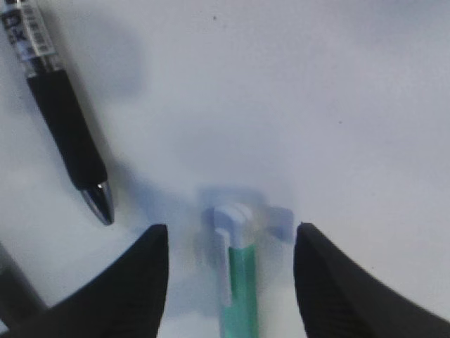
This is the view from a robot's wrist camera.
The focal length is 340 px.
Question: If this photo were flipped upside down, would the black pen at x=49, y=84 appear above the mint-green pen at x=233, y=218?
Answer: no

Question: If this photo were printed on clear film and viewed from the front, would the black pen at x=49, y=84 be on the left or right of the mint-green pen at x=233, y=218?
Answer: left

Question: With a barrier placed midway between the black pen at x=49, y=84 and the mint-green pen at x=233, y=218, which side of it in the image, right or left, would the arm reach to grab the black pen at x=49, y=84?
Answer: left

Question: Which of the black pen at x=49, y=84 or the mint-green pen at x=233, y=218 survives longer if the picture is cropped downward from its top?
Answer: the mint-green pen

